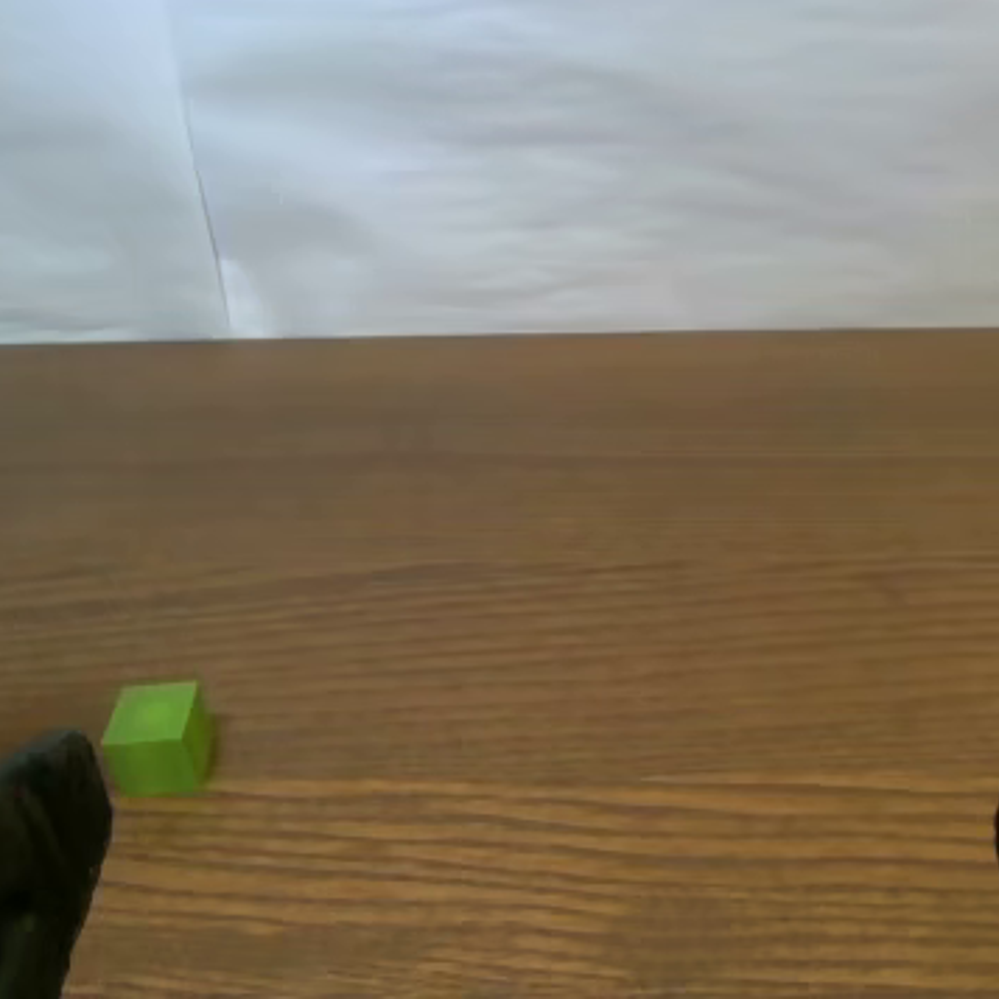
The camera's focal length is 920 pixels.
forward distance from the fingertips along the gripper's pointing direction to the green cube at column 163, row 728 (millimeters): 152
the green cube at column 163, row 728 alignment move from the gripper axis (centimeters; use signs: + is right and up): (-12.8, -13.2)
